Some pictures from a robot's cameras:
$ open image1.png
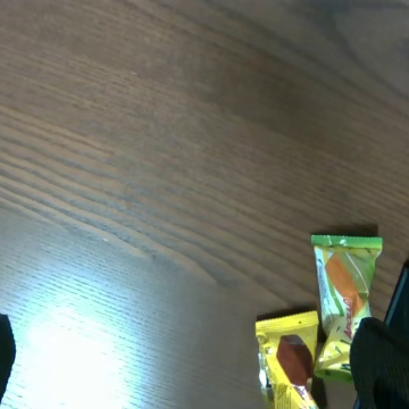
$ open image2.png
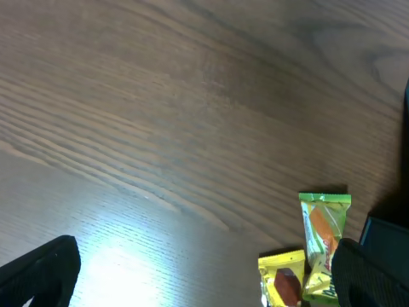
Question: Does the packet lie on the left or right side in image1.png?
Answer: Right.

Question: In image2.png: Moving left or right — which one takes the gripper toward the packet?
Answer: Right.

